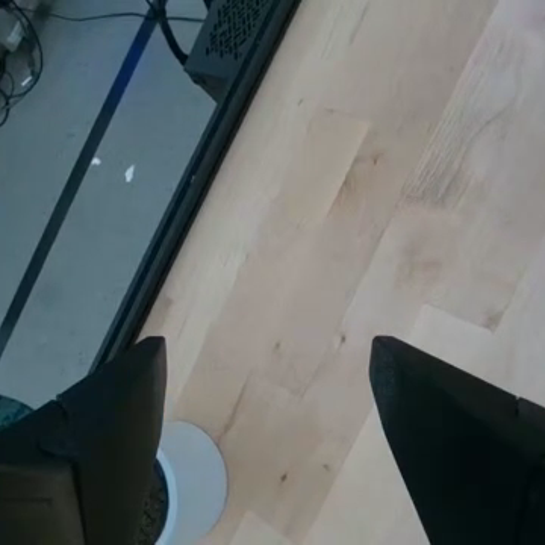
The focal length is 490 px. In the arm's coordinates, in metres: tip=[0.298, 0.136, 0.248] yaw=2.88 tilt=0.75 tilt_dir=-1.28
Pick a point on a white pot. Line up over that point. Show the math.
White pot: pixel (188, 454)
Spot straight below the gripper: (411, 393)
Error right in the image ≈ -0.153 m
Error up in the image ≈ -0.042 m
Image right, in the arm's axes = (cos(yaw), sin(yaw)) = (cos(2.88), sin(2.88)) = (-0.966, 0.259)
Image up, in the arm's axes = (-sin(yaw), cos(yaw)) = (-0.259, -0.966)
Move = error right * image right + error up * image up = -0.153 * (-0.966, 0.259) + (-0.042) * (-0.259, -0.966) = (0.159, 0.001) m
Target = tip + move = (0.298, 0.136) + (0.159, 0.001) = (0.457, 0.137) m
Distance to move = sqrt(0.159^2 + 0.001^2) = 0.159 m
Lined up before moving (within 0.02 m)? 0.159 >= 0.02, so no
